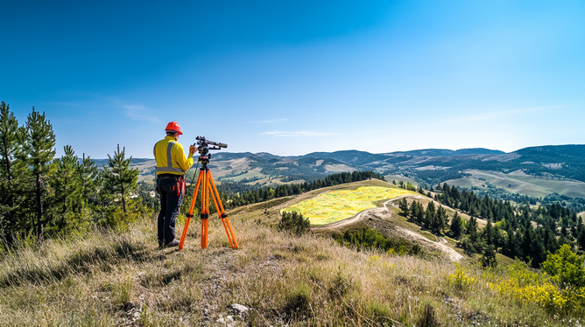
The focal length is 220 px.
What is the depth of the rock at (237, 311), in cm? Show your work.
Edge pixels: (229, 305), (246, 313)
Real size: about 27.4 cm
Apparent size = sqrt((246 - 229)^2 + (313 - 305)^2) = 19 px
Depth = focal length * real size / apparent size = 220 * 27.4 / 19 = 317.3 cm
